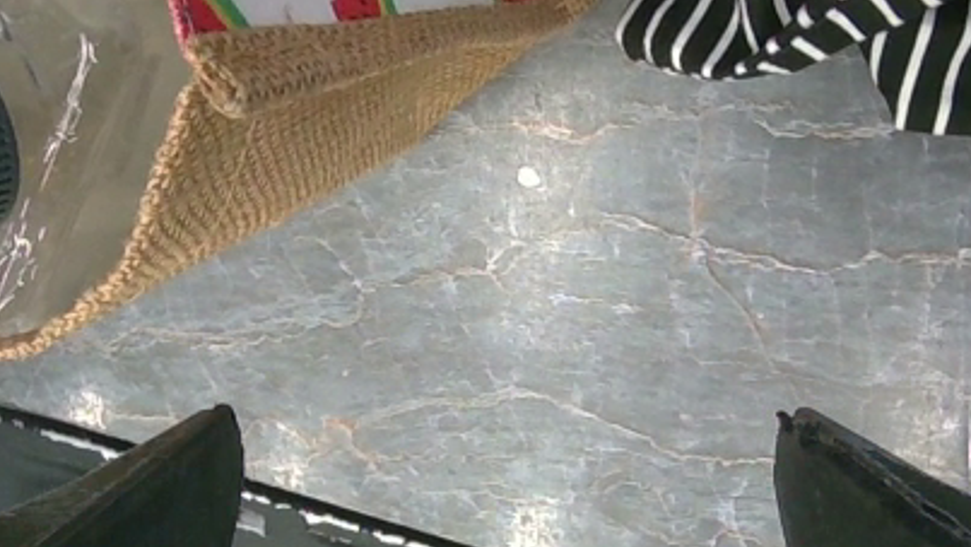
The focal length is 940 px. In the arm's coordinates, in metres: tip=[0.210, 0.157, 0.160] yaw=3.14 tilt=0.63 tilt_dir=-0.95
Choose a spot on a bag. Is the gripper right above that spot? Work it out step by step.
Bag: at (326, 73)
Spot straight below the gripper: (707, 213)
Error right in the image: about -0.040 m
Error up in the image: about 0.053 m
Image right, in the arm's axes = (cos(yaw), sin(yaw)) = (cos(3.14), sin(3.14)) = (-1.000, 0.002)
Image up, in the arm's axes = (-sin(yaw), cos(yaw)) = (-0.002, -1.000)
Move = error right * image right + error up * image up = -0.040 * (-1.000, 0.002) + 0.053 * (-0.002, -1.000) = (0.040, -0.053) m
Goal = tip + move = (0.210, 0.157) + (0.040, -0.053) = (0.250, 0.104) m
Distance to move = sqrt(0.040^2 + (-0.053)^2) = 0.066 m
Lined up (within 0.02 m)? 0.066 >= 0.02, so no
